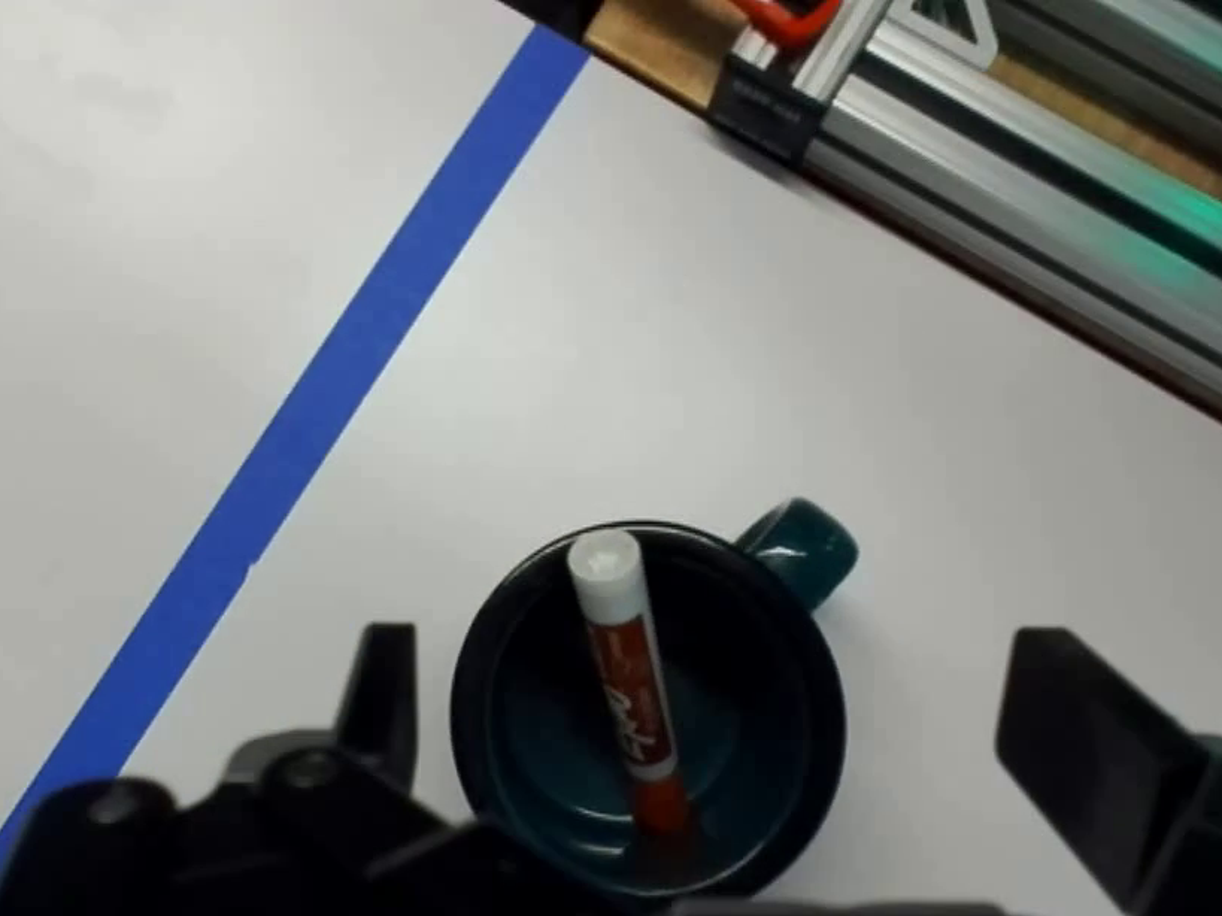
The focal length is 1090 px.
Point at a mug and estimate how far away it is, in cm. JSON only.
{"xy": [761, 572], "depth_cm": 28.8}
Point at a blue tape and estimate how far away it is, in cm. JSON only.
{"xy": [276, 472], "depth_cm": 38.7}
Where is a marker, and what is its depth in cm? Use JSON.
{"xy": [608, 561], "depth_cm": 27.6}
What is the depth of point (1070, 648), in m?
0.146
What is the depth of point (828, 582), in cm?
30.1
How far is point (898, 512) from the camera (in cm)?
38.2
